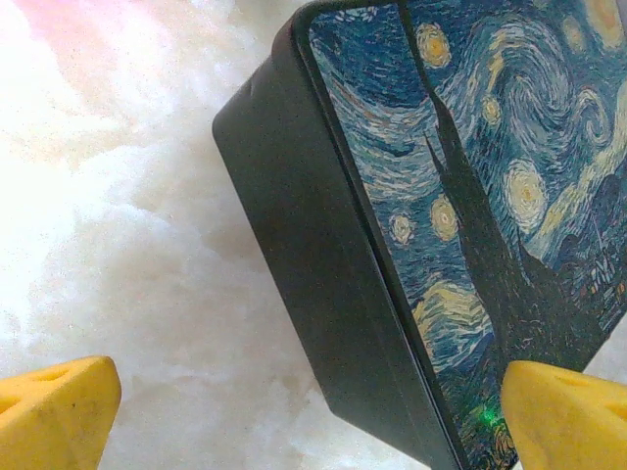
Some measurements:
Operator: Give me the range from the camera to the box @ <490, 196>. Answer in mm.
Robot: Approx. 149 millimeters.
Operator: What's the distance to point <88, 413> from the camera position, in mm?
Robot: Approx. 83 millimeters.
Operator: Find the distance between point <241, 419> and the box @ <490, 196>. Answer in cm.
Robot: Approx. 15 centimeters.
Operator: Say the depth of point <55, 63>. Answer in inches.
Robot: Approx. 6 inches.
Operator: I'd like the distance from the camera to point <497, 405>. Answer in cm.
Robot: Approx. 14 centimeters.
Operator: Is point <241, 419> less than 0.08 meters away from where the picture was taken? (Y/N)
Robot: N.
